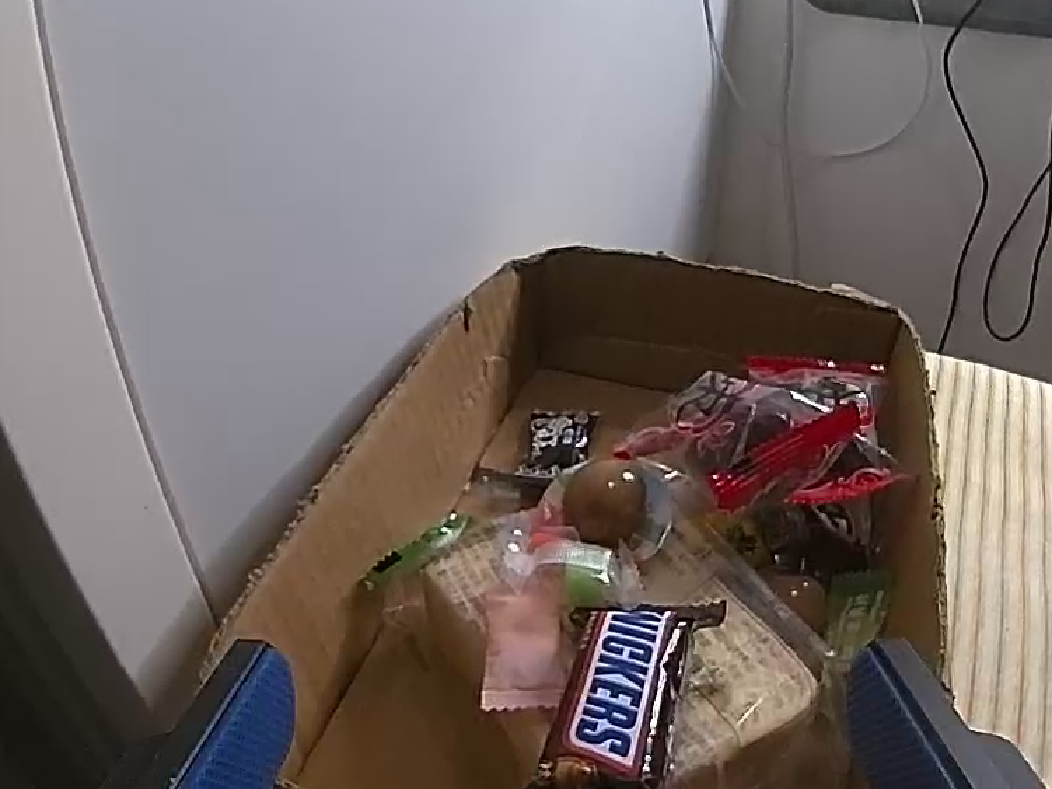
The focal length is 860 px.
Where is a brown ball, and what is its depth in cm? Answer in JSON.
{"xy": [605, 496], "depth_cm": 25.0}
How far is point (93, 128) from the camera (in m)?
0.157
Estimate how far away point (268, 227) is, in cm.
22.5
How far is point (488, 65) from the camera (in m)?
0.317
